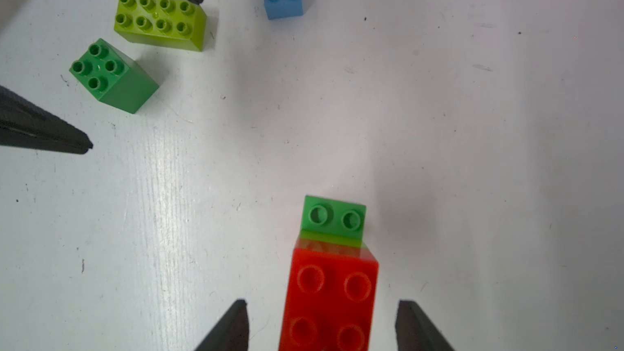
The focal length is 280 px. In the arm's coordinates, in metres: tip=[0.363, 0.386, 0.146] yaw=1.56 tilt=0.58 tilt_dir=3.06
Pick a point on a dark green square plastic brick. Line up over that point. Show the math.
Dark green square plastic brick: pixel (334, 217)
Where the gripper would land: (321, 318)
Offset right in the picture ≈ 0.009 m
Offset up in the picture ≈ 0.028 m
Picture right, in the arm's axes = (cos(yaw), sin(yaw)) = (cos(1.56), sin(1.56)) = (0.011, 1.000)
Picture up, in the arm's axes = (-sin(yaw), cos(yaw)) = (-1.000, 0.011)
Move = offset right * picture right + offset up * picture up = 0.009 * (0.011, 1.000) + 0.028 * (-1.000, 0.011) = (-0.028, 0.009) m
Target = tip + move = (0.363, 0.386) + (-0.028, 0.009) = (0.335, 0.395) m
Length of the move = sqrt((-0.028)^2 + 0.009^2) = 0.029 m
Already lined up (within 0.02 m)? 0.029 >= 0.02, so no
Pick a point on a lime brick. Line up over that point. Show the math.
Lime brick: pixel (162, 22)
Where the gripper would land: (321, 318)
Offset right in the picture ≈ -0.124 m
Offset up in the picture ≈ 0.166 m
Picture right, in the arm's axes = (cos(yaw), sin(yaw)) = (cos(1.56), sin(1.56)) = (0.011, 1.000)
Picture up, in the arm's axes = (-sin(yaw), cos(yaw)) = (-1.000, 0.011)
Move = offset right * picture right + offset up * picture up = -0.124 * (0.011, 1.000) + 0.166 * (-1.000, 0.011) = (-0.167, -0.122) m
Target = tip + move = (0.363, 0.386) + (-0.167, -0.122) = (0.196, 0.264) m
Length of the move = sqrt((-0.167)^2 + (-0.122)^2) = 0.207 m
Already lined up (within 0.02 m)? 0.207 >= 0.02, so no
